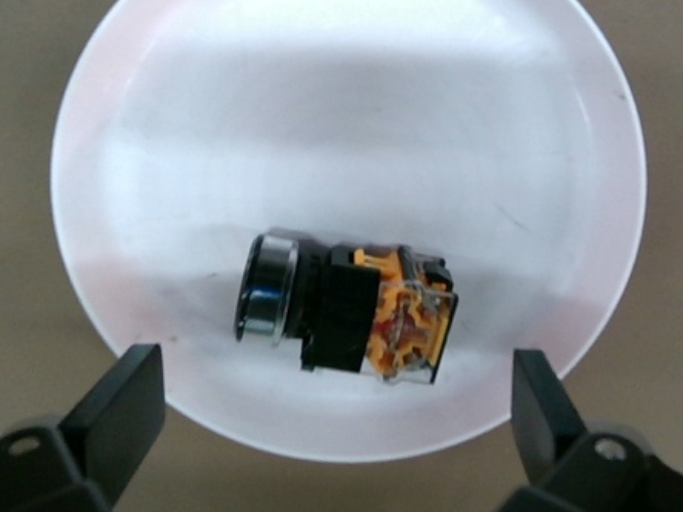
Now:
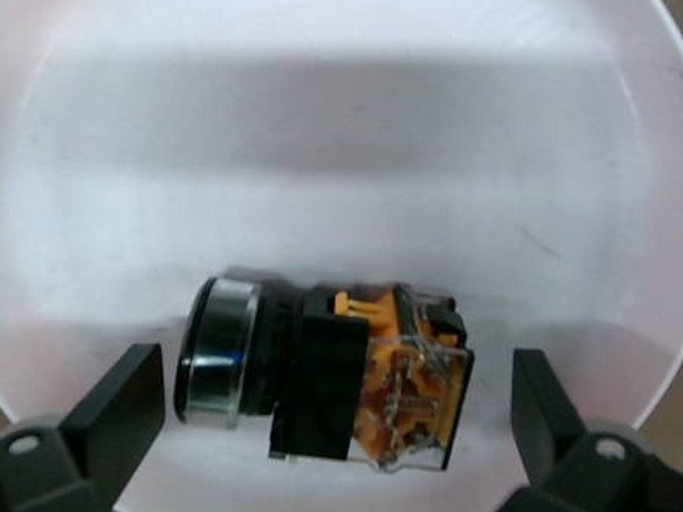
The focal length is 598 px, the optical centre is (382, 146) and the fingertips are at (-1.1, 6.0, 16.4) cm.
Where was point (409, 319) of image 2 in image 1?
[410, 270]
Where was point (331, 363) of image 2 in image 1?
[352, 300]
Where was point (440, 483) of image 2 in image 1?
[428, 395]
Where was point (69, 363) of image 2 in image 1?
[143, 298]
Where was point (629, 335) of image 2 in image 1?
[577, 293]
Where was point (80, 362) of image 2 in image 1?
[150, 298]
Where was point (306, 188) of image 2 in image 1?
[334, 168]
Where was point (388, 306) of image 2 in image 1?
[394, 261]
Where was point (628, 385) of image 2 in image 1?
[572, 329]
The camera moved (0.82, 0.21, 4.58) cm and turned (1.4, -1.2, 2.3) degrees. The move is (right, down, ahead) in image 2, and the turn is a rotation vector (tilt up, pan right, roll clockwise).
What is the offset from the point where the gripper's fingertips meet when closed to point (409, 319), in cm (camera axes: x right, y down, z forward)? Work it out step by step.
In image 1: (410, 270)
Lens distortion: small
Corrected for the turn = (410, 270) rotated by (-1.4, 1.2, -2.3) degrees = (428, 284)
Disparity in y = 284 - 319 = -35 px
Pixels from centre = 284 - 146 = 138 px
Depth = (focal length * move down - pixels from centre * move ahead) / disparity = (598 * 0.21 - 138 * 4.58) / (-35) = (125.58 - 632.04) / (-35) = -506.46 / (-35) = 14.5 cm
Right of the camera = (x - centre x) * depth / focal length = (409 - 382) * 14.5 / 598 = 0.7 cm
Down from the camera = (y - centre y) * depth / focal length = (319 - 146) * 14.5 / 598 = 4.2 cm
Offset = (right, down, depth) - fingertips = (0.7, 4.2, 14.5) - (-1.1, 6.0, 16.4) = (1.8, -1.8, -1.9) cm
Between the fingers? no
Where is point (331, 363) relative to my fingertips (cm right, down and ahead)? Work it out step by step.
In image 1: (352, 300)
Lens distortion: small
Corrected for the turn = (352, 300) rotated by (-1.4, 1.2, -2.3) degrees = (371, 316)
Disparity in y = 316 - 363 = -47 px
Pixels from centre = 316 - 146 = 170 px
Depth = (focal length * move down - pixels from centre * move ahead) / disparity = (598 * 0.21 - 170 * 4.58) / (-47) = (125.58 - 778.6) / (-47) = -653.02 / (-47) = 13.9 cm
Right of the camera = (x - centre x) * depth / focal length = (331 - 382) * 13.9 / 598 = -1.2 cm
Down from the camera = (y - centre y) * depth / focal length = (363 - 146) * 13.9 / 598 = 5.0 cm
Offset = (right, down, depth) - fingertips = (-1.2, 5.0, 13.9) - (-1.1, 6.0, 16.4) = (-0.1, -1.0, -2.5) cm
Between the fingers? maybe
